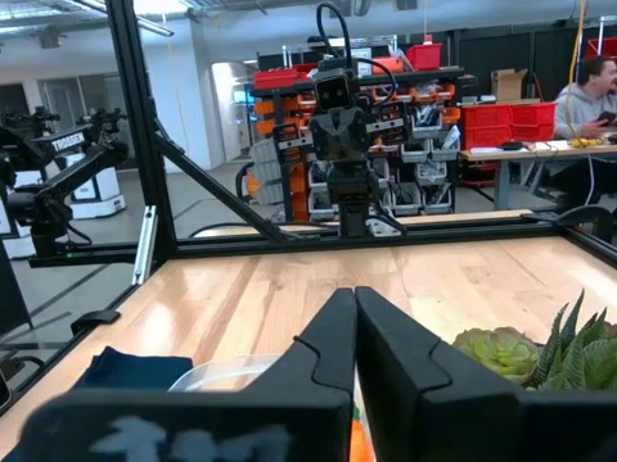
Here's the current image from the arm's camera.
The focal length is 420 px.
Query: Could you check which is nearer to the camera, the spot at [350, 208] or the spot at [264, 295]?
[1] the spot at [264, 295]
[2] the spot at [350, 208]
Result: [1] the spot at [264, 295]
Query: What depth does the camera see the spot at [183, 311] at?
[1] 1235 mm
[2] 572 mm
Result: [2] 572 mm
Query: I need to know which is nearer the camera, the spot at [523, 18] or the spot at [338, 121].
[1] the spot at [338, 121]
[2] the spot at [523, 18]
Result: [1] the spot at [338, 121]
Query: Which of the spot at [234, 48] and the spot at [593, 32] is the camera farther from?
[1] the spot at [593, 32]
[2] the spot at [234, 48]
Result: [2] the spot at [234, 48]
